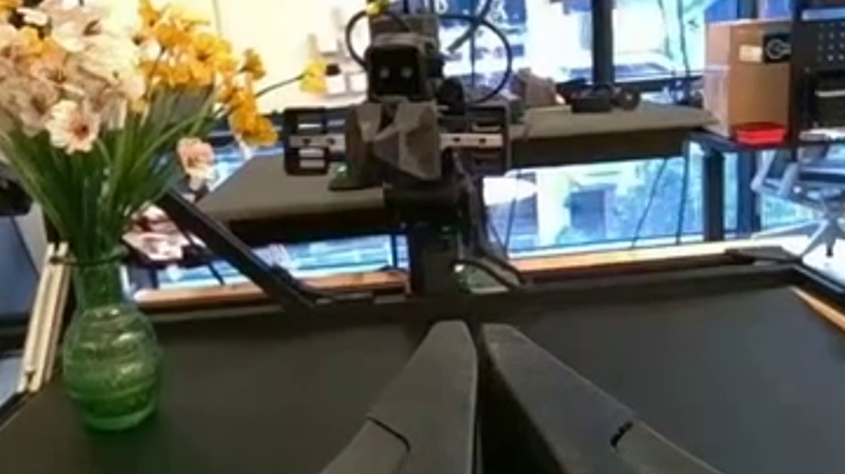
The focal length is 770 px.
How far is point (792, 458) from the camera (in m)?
0.471
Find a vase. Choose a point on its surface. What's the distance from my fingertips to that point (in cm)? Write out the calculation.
Where the fingertips would meet: at (493, 355), depth ~ 10.9 cm
Vase: at (109, 350), depth ~ 57.2 cm
Ahead = object depth - fingertip depth = 57.2 - 10.9 = 46.3 cm
Right of the fingertips ~ -24.4 cm
Down from the fingertips ~ 7.6 cm
Straight-line distance = sqrt(ahead**2 + right**2 + down**2) = sqrt(46.3**2 + (-24.4)**2 + 7.6**2) = 52.9 cm
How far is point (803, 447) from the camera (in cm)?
48.2
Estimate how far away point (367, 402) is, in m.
0.597
